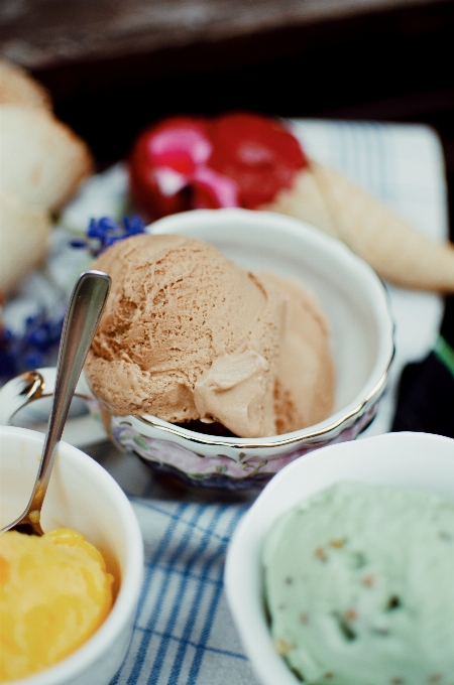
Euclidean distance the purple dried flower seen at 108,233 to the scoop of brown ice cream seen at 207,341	8 cm
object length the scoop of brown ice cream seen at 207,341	7 cm
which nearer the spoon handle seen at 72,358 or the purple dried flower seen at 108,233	The spoon handle
